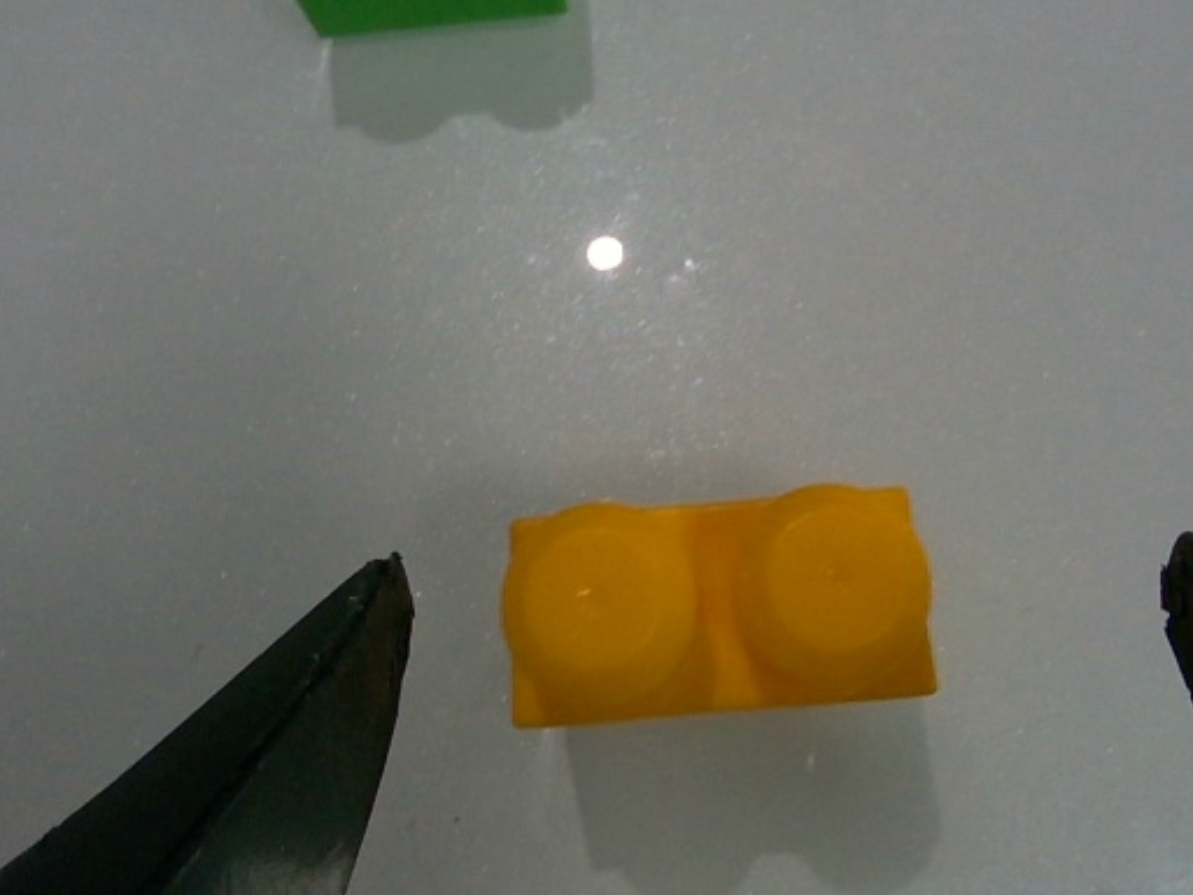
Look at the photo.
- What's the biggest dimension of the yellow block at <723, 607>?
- Roughly 6.0 centimetres.
